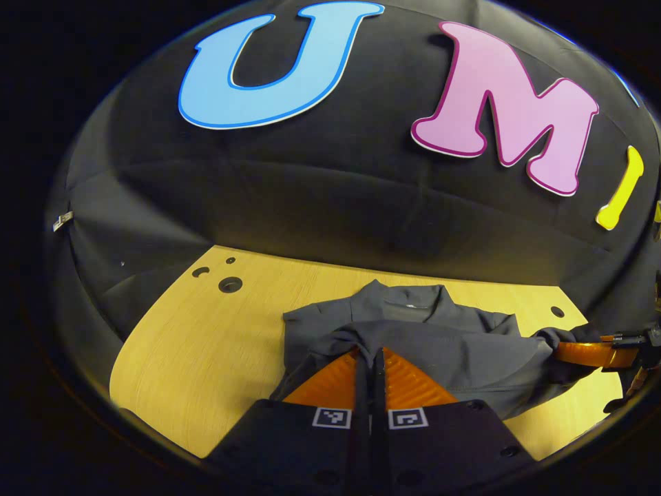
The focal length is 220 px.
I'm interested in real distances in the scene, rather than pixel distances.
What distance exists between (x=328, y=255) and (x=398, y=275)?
0.539ft

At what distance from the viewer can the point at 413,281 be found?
460mm

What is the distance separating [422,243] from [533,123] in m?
0.343

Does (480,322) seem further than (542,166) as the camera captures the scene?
Yes

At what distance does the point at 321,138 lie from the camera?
0.290m

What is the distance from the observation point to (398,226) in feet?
1.252

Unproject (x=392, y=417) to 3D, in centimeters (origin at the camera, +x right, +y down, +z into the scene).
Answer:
(1.9, 7.2, 5.6)

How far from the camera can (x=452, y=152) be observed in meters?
0.264

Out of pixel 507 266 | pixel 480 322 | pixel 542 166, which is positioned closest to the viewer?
pixel 542 166

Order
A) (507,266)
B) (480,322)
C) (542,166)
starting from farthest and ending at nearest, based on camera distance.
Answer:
(507,266), (480,322), (542,166)

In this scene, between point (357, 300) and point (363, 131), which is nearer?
point (363, 131)

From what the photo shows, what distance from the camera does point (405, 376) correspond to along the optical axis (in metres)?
0.094

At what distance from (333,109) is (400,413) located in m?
0.356

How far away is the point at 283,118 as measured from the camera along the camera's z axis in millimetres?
271

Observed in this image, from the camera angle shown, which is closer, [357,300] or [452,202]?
[452,202]

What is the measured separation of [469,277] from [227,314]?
0.527 meters

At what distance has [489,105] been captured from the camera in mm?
194

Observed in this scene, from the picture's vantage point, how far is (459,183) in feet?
0.975

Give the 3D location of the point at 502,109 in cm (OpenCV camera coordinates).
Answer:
(23.8, -24.5, 18.8)

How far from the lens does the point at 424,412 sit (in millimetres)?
56

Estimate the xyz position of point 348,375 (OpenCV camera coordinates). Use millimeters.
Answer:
(7, 78, 101)

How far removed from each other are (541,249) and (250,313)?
64.5cm

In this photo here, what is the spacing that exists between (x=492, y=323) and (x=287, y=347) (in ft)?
1.268
